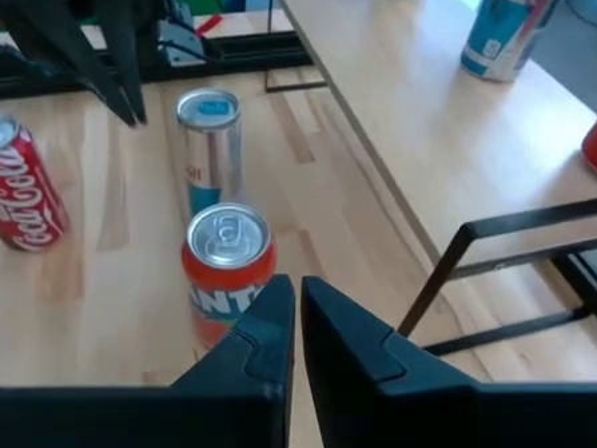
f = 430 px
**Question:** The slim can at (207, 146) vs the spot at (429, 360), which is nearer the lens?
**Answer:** the spot at (429, 360)

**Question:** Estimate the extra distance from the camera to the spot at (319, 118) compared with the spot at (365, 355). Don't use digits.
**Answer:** fifty centimetres

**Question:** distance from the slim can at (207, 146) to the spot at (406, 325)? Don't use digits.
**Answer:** twenty centimetres

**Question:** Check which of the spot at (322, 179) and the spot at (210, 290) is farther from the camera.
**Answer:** the spot at (322, 179)

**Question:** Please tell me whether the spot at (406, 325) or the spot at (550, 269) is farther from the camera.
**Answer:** the spot at (550, 269)

